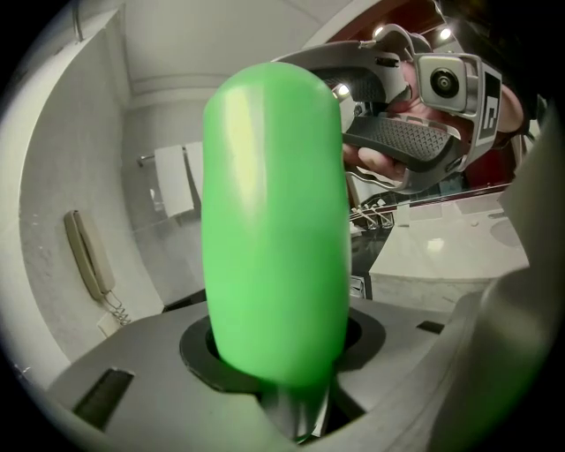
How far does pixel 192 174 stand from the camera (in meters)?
0.569

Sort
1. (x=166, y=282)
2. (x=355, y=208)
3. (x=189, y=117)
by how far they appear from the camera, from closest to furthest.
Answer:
1. (x=166, y=282)
2. (x=189, y=117)
3. (x=355, y=208)

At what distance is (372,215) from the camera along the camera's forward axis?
0.891 meters

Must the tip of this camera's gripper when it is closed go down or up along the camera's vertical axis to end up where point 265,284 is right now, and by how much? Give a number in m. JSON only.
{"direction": "up", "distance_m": 0.031}

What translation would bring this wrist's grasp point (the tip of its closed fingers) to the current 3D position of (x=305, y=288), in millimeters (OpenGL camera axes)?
(1, 29, 65)

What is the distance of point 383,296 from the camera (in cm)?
45.0

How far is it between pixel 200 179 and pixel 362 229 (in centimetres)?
111.5

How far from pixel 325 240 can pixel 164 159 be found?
2.639ft

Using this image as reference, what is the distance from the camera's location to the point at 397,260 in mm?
452

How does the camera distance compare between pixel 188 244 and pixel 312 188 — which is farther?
pixel 188 244

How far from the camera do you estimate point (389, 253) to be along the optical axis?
526mm

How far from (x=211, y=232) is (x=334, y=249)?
5.1cm

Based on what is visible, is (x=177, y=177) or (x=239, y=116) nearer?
(x=239, y=116)

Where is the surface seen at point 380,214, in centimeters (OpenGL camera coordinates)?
(73.0, 4.8, -84.2)

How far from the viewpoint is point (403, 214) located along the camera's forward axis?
2.310 feet

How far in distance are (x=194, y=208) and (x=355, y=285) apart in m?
0.903

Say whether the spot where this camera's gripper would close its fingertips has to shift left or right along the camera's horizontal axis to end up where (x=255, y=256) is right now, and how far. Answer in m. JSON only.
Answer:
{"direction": "left", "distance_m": 0.017}

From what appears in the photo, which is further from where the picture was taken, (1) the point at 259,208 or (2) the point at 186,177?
(2) the point at 186,177

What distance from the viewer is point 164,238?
0.532 metres

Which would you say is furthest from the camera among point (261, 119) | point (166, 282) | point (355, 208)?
point (355, 208)

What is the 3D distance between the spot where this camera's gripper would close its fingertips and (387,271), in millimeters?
547

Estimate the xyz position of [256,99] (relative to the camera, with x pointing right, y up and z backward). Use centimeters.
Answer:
(-1.0, 5.0, -4.3)

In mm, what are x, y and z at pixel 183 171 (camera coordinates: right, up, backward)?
(-480, 240, -540)

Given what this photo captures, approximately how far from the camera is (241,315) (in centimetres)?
4.4

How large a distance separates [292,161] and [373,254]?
2.424 feet

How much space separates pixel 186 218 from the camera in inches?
23.71

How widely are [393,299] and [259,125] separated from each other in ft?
2.348
